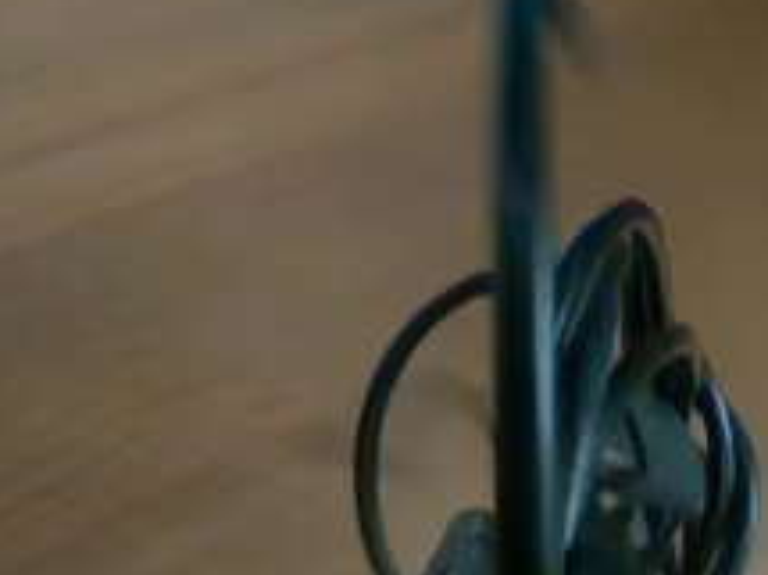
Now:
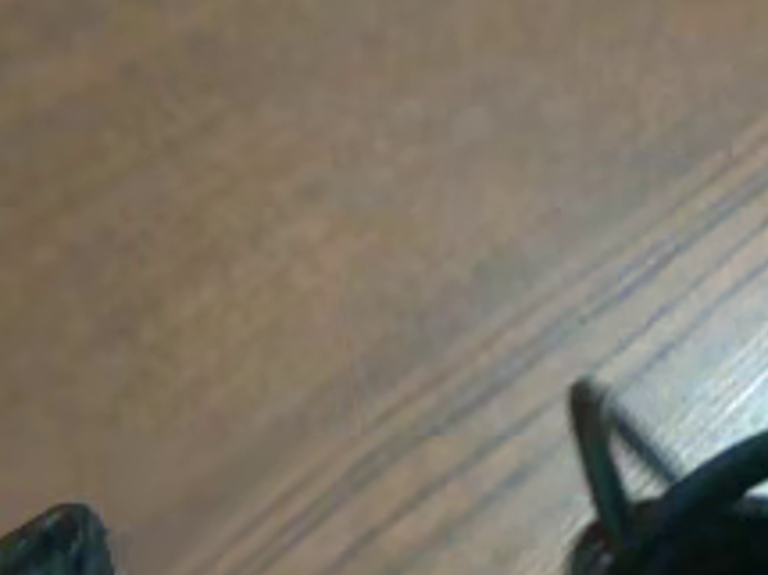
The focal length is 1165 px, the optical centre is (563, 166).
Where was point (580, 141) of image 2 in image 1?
out of view
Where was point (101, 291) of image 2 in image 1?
out of view
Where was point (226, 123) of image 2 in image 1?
out of view
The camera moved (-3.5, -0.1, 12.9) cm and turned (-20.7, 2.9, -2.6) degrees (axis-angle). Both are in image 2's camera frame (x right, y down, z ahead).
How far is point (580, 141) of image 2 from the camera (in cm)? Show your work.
Match in image 1: out of view, so can't triangulate
Estimated depth ≈ 32.6 cm
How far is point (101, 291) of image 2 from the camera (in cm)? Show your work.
Match in image 1: out of view, so can't triangulate
Estimated depth ≈ 25.5 cm
